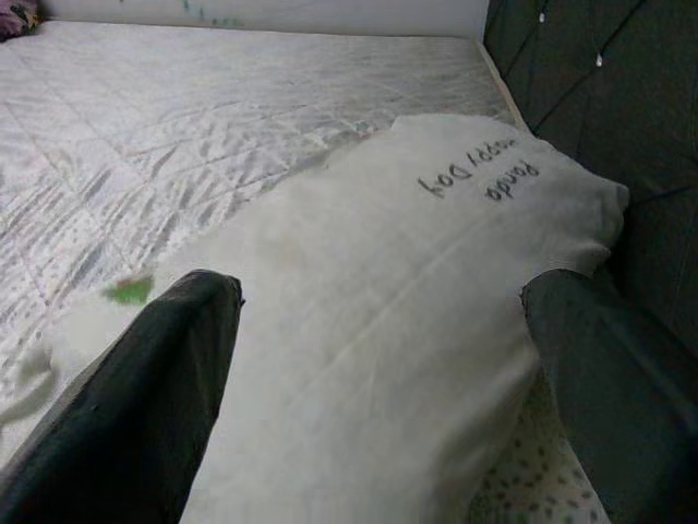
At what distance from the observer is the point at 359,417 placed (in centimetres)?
25.9

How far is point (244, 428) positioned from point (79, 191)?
57.4 cm

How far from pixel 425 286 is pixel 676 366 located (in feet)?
0.851

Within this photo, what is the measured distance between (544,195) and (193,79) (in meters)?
0.854

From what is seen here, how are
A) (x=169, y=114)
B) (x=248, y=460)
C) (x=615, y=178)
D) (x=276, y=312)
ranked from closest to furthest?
1. (x=248, y=460)
2. (x=276, y=312)
3. (x=615, y=178)
4. (x=169, y=114)

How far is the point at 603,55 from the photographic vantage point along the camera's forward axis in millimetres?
592

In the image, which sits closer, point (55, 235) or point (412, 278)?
point (412, 278)

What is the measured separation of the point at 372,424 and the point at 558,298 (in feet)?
0.633

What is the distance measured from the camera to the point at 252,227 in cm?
37.9

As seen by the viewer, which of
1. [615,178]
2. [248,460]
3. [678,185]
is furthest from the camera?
[615,178]

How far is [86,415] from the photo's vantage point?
0.055m

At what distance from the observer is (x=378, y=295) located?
31.1 centimetres

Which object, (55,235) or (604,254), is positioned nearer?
(604,254)

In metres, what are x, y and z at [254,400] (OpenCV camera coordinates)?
(-0.059, 0.084, 0.264)

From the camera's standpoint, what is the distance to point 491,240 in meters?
0.367

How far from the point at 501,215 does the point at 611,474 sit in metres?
0.337

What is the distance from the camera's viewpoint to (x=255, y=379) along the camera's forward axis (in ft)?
0.889

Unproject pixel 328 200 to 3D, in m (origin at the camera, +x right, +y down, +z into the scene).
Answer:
(-0.022, -0.052, 0.388)

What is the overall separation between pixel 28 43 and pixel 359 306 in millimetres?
1302

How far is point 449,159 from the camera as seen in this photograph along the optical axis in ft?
1.423

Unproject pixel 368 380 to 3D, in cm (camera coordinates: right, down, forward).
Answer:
(0.9, 7.4, 27.3)

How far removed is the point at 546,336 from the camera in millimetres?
94

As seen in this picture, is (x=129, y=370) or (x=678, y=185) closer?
(x=129, y=370)
